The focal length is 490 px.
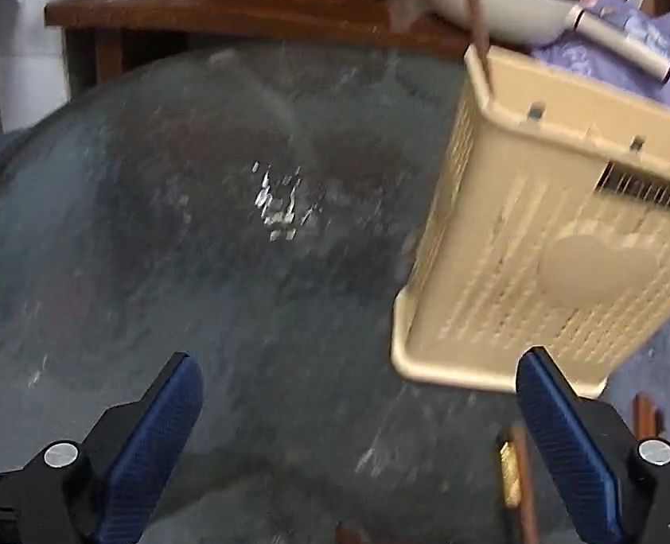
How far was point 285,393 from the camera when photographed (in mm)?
242

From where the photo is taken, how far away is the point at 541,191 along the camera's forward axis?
0.532 ft

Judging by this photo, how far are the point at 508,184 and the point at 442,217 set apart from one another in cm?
4.7

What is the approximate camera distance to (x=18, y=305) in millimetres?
245

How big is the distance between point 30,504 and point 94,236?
0.26 metres

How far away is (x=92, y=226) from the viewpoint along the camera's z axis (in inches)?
11.75

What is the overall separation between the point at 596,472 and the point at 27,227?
1.112 feet

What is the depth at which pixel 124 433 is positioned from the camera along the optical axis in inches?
3.24

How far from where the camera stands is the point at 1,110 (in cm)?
76.6

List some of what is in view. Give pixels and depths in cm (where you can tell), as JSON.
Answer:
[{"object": "beige slotted utensil holder", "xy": [569, 246], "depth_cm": 17.8}, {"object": "round glass table", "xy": [171, 205]}, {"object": "gold-banded chopstick", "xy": [525, 532], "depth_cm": 19.5}, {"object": "wooden counter", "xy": [218, 16], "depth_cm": 61.7}]

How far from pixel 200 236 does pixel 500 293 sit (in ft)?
0.63

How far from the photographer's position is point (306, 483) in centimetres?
21.1

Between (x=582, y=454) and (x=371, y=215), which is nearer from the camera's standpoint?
(x=582, y=454)

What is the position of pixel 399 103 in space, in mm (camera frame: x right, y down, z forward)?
(67, -175, 485)

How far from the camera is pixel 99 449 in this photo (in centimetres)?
7.7

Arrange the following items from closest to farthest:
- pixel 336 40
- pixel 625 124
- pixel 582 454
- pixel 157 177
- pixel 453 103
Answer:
pixel 582 454
pixel 625 124
pixel 157 177
pixel 453 103
pixel 336 40

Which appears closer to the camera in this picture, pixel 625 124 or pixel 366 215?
pixel 625 124

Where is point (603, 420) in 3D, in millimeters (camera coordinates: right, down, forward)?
(49, 29, 79)
